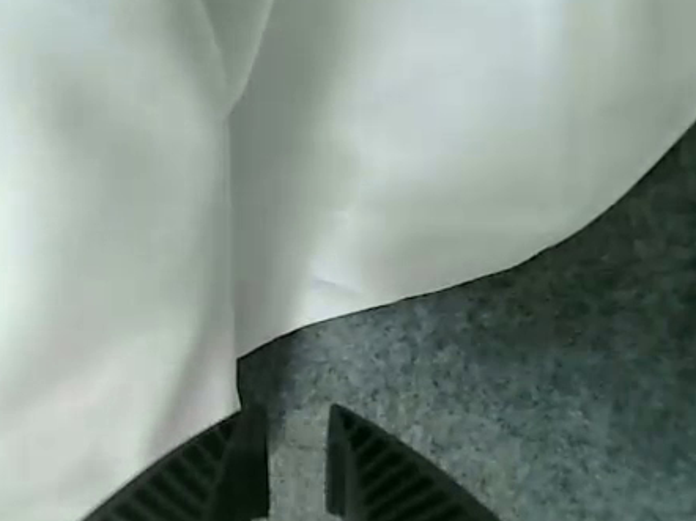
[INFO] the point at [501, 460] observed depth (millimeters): 167
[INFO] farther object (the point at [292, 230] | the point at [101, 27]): point at [292, 230]
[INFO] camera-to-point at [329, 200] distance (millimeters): 163
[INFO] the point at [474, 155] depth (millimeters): 156
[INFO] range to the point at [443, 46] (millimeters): 151
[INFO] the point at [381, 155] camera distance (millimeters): 159
